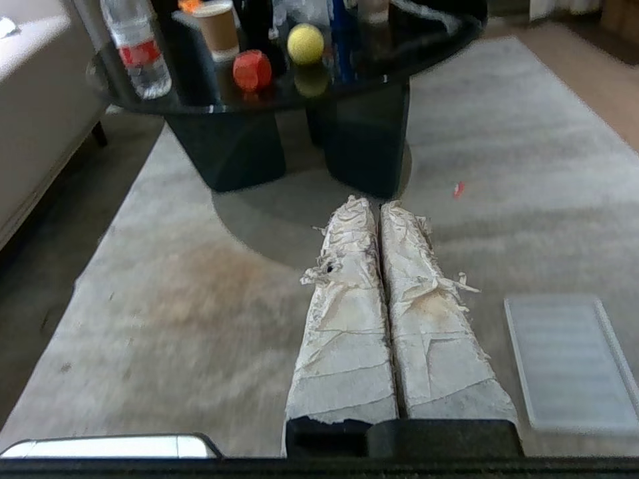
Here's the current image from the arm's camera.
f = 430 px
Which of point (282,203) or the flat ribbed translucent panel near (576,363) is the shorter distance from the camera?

Pretty sure it's the flat ribbed translucent panel near (576,363).

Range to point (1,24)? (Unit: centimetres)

Its depth is about 134.4 centimetres.

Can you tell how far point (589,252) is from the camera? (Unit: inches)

That's 36.5 inches.

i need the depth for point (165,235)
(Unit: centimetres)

It's 120.5 centimetres away.

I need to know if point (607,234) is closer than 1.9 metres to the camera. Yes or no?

yes

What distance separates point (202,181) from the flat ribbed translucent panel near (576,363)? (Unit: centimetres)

112.8 centimetres or so.

